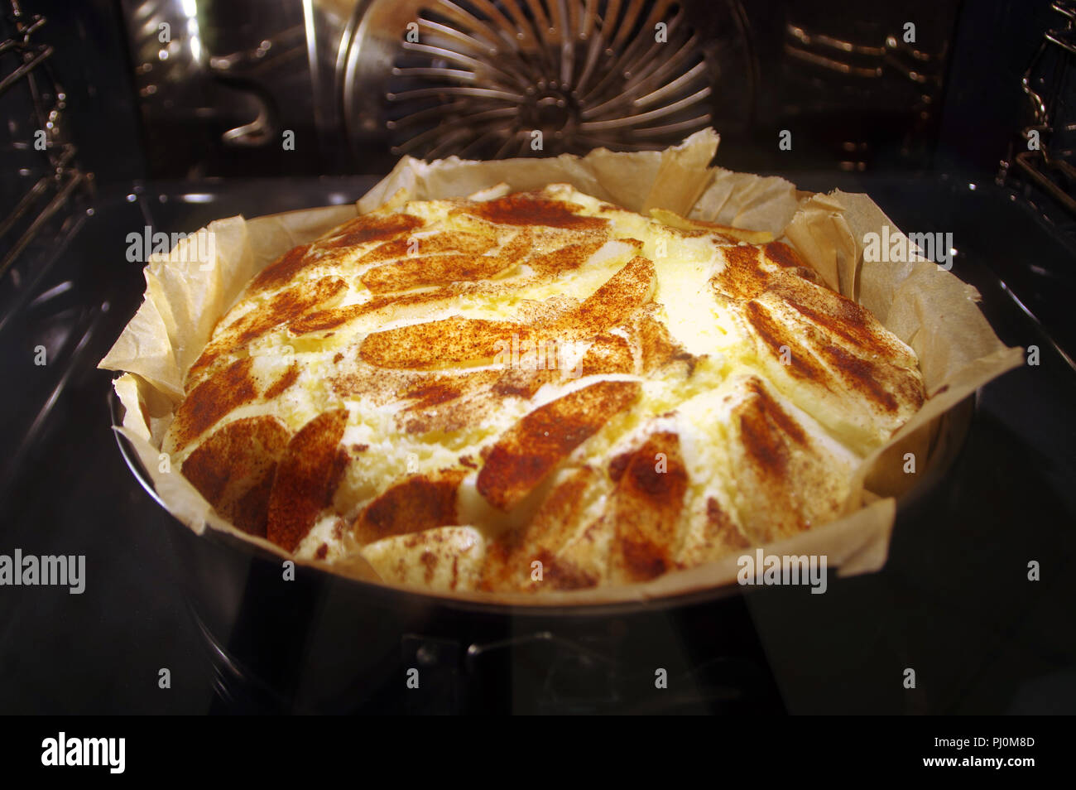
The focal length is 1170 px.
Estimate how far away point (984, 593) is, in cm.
34.6
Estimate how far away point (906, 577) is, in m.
0.349
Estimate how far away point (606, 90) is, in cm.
49.8
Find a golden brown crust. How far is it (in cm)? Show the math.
Position in the image: (510, 401)
Edges: (182, 406), (919, 384)
Span in the image = √((919 - 182)² + (406 - 384)²) = 737 px
Real span ≈ 23.2 cm
Depth = focal length · real span / span in the image = 1170 · 23.2 / 737 = 36.8 cm
